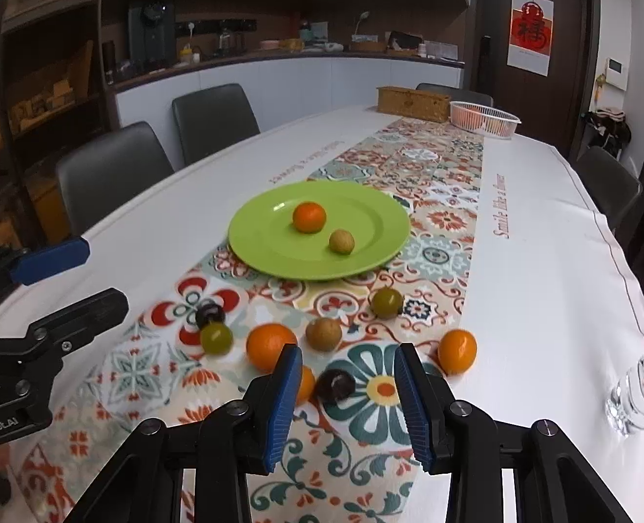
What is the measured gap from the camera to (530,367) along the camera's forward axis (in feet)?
0.678

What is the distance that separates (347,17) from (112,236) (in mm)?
2327

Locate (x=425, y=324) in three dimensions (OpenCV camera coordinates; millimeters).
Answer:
(92, 57, 256)

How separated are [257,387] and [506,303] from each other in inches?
10.78

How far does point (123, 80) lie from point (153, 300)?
0.987m

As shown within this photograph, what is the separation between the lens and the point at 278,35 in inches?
70.36

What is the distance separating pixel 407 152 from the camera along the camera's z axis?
628 mm

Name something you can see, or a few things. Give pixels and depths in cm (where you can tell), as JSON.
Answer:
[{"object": "small orange", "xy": [306, 384]}, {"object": "table", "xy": [554, 295], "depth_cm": 27.0}, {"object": "dark fruit", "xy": [338, 384], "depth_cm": 19.3}]

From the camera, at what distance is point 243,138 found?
118.9cm

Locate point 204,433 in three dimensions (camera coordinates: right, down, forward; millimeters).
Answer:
(-32, 45, 66)

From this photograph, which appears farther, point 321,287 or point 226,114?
point 226,114

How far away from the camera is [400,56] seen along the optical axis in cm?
160.9

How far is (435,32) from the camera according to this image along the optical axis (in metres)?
1.562

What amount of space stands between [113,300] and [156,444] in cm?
8.3

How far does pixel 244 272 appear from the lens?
1.056ft

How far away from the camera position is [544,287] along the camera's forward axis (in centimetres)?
28.1

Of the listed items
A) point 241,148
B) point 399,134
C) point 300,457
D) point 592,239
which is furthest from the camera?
point 399,134

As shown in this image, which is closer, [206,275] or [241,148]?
[206,275]
